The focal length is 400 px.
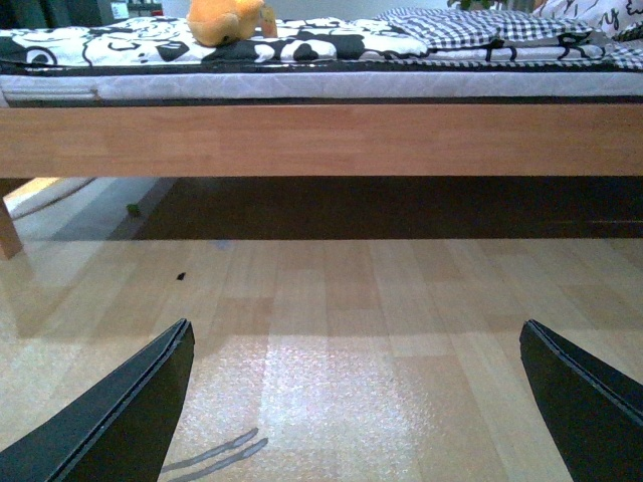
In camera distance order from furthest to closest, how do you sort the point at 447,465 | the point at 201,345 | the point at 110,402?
the point at 201,345
the point at 447,465
the point at 110,402

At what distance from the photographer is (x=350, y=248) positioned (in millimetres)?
1183

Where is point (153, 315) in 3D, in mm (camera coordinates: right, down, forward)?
(-397, 166, 940)

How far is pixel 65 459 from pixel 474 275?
43.20 inches

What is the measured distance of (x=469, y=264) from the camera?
110.8 cm

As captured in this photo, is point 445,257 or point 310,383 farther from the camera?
point 445,257

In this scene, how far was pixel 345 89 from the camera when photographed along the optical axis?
2.882ft

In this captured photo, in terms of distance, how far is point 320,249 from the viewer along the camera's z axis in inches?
46.35

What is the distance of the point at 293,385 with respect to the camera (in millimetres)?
765

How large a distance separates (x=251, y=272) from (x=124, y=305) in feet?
1.054

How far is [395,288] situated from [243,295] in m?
0.383

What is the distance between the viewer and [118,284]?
104.0 cm

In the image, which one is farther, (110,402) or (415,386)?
(415,386)

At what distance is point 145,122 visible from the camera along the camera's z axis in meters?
0.875

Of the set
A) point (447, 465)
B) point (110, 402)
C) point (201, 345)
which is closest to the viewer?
point (110, 402)

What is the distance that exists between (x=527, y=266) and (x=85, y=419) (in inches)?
47.00

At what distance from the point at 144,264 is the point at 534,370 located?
115.9cm

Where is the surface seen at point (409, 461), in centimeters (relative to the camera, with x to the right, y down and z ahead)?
(13.7, 33.7, 61.9)

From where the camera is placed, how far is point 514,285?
40.42 inches

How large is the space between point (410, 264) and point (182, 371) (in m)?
1.055

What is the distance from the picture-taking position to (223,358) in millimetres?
824

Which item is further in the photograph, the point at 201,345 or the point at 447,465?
the point at 201,345

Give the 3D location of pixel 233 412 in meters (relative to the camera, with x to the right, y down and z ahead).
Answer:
(-0.156, 0.296, 0.707)
